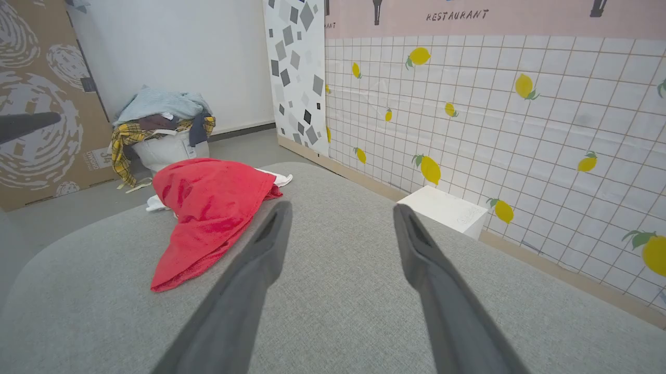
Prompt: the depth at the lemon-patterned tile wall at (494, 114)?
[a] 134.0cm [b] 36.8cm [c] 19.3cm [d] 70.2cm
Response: [d]

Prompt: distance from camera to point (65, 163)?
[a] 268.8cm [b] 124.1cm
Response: [b]

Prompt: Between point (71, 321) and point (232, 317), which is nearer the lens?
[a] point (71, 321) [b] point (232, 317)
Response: [b]

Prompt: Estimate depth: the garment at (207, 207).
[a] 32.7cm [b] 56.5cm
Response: [a]

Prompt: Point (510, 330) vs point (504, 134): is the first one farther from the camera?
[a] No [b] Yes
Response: [a]

